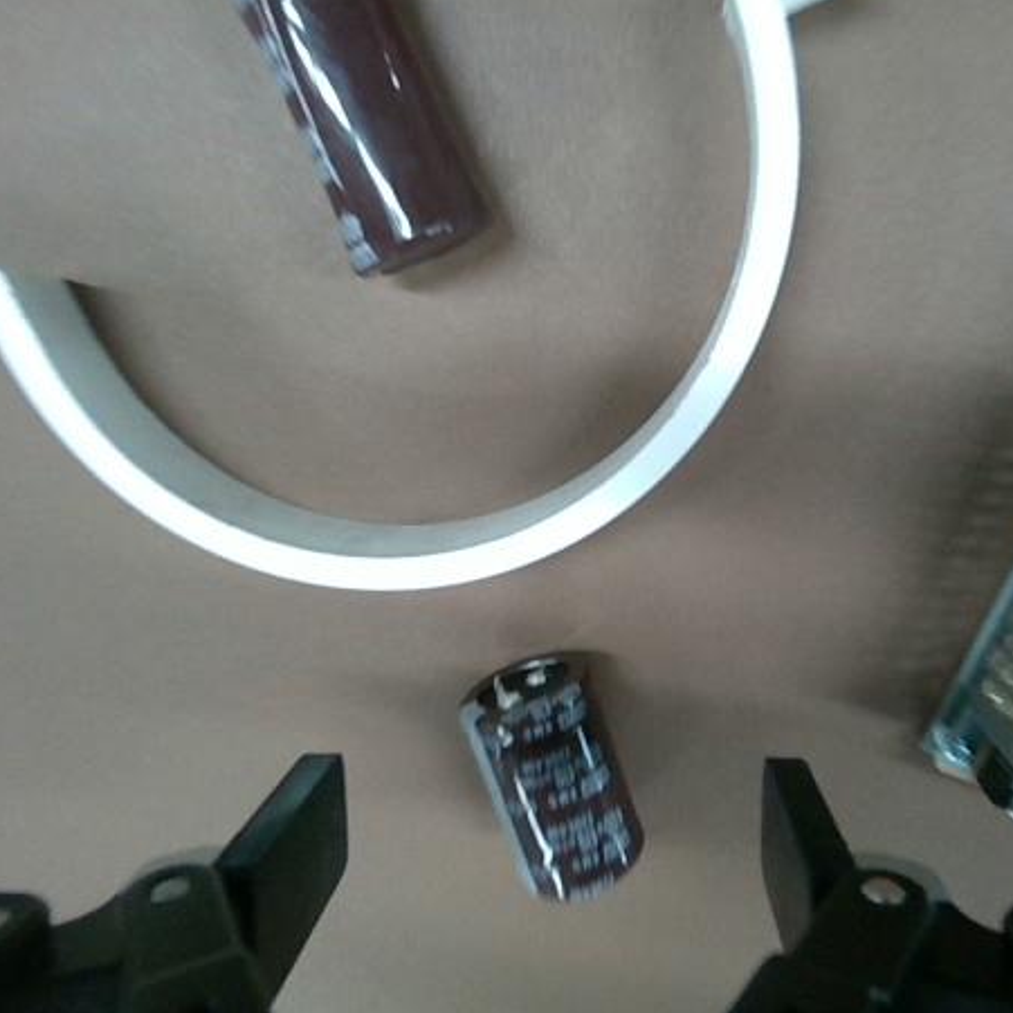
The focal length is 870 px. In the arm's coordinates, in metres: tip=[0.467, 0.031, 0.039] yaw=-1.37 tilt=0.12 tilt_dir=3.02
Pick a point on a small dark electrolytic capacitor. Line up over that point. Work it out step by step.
Small dark electrolytic capacitor: at (555, 778)
Where the gripper would land: (562, 759)
Gap right in the image ≈ -0.002 m
Gap up in the image ≈ -0.005 m
Image right, in the arm's axes = (cos(yaw), sin(yaw)) = (cos(-1.37), sin(-1.37)) = (0.199, -0.980)
Image up, in the arm's axes = (-sin(yaw), cos(yaw)) = (0.980, 0.199)
Move = gap right × image right + gap up × image up = -0.002 × (0.199, -0.980) + (-0.005) × (0.980, 0.199) = (-0.005, 0.001) m
Target = tip + move = (0.467, 0.031) + (-0.005, 0.001) = (0.462, 0.032) m
Distance to move = √((-0.005)² + 0.001²) = 0.005 m
Lined up to begin with (within 0.02 m)? 0.005 < 0.02, so yes
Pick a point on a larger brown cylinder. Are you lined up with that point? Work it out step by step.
Larger brown cylinder: at (353, 102)
Where the gripper would land: (562, 759)
Gap right in the image ≈ -0.033 m
Gap up in the image ≈ 0.131 m
Image right, in the arm's axes = (cos(yaw), sin(yaw)) = (cos(-1.37), sin(-1.37)) = (0.199, -0.980)
Image up, in the arm's axes = (-sin(yaw), cos(yaw)) = (0.980, 0.199)
Move = gap right × image right + gap up × image up = -0.033 × (0.199, -0.980) + 0.131 × (0.980, 0.199) = (0.122, 0.058) m
Target = tip + move = (0.467, 0.031) + (0.122, 0.058) = (0.589, 0.089) m
Distance to move = √(0.122² + 0.058²) = 0.135 m
Lined up (within 0.02 m)? 0.135 ≥ 0.02, so no
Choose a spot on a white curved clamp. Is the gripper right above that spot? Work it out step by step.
White curved clamp: at (443, 537)
Where the gripper would land: (562, 759)
Gap right in the image ≈ -0.025 m
Gap up in the image ≈ 0.047 m
Image right, in the arm's axes = (cos(yaw), sin(yaw)) = (cos(-1.37), sin(-1.37)) = (0.199, -0.980)
Image up, in the arm's axes = (-sin(yaw), cos(yaw)) = (0.980, 0.199)
Move = gap right × image right + gap up × image up = -0.025 × (0.199, -0.980) + 0.047 × (0.980, 0.199) = (0.041, 0.034) m
Target = tip + move = (0.467, 0.031) + (0.041, 0.034) = (0.508, 0.065) m
Distance to move = √(0.041² + 0.034²) = 0.053 m
Lined up (within 0.02 m)? 0.053 ≥ 0.02, so no
